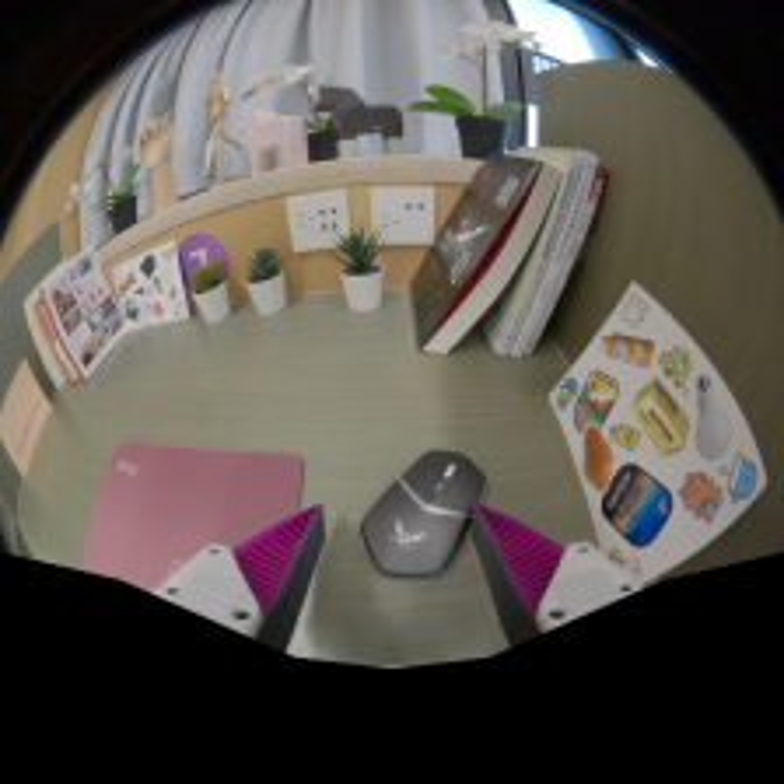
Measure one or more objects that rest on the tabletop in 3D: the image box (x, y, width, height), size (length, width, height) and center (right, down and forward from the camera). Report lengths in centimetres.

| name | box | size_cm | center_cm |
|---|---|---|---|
| black computer mouse | [360, 452, 126, 126] | [9.4, 5.9, 3.2] | [2.4, 8.5, 19.4] |

